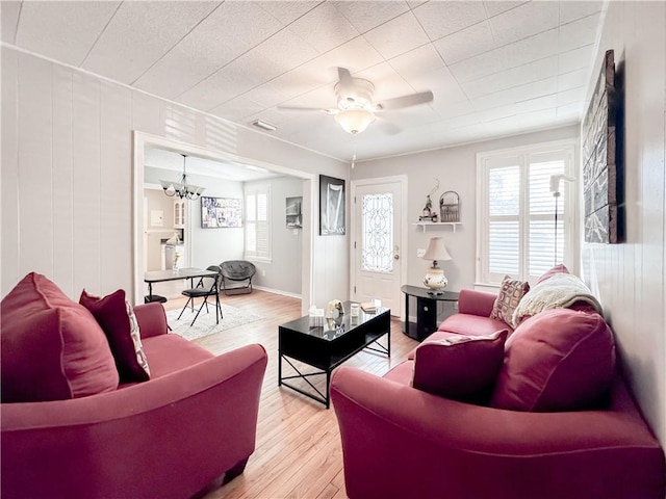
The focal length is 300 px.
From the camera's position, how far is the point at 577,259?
10.7 ft

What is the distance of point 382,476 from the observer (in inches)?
48.3

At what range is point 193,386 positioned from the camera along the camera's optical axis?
4.29 feet

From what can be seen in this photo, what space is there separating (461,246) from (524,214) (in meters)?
0.81

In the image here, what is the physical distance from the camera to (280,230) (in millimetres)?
6395

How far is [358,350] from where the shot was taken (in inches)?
104

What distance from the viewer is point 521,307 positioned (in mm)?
2043

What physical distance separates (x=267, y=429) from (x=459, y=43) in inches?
111

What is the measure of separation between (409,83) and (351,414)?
2.40 metres

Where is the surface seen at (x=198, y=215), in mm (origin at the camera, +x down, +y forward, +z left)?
(-700, 6258, 2790)

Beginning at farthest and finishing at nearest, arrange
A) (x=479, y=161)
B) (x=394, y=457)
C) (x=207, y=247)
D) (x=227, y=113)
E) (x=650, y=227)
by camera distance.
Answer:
(x=207, y=247) → (x=479, y=161) → (x=227, y=113) → (x=394, y=457) → (x=650, y=227)

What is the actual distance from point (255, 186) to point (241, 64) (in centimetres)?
478

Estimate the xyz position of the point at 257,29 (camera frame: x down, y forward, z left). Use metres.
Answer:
(-1.32, 1.82, 0.45)

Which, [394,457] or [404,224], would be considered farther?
[404,224]

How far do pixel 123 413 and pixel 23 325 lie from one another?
0.46 metres

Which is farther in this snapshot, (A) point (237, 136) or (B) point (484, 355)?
(A) point (237, 136)

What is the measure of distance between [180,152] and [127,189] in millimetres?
658

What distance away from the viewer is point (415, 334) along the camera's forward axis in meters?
3.75

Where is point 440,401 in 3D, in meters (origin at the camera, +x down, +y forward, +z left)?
(0.57, 1.13, -0.40)

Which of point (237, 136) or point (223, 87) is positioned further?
point (237, 136)

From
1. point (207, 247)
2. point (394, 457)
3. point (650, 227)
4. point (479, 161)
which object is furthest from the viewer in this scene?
point (207, 247)

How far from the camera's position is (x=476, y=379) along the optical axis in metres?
1.15

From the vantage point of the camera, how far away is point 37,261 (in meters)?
2.15
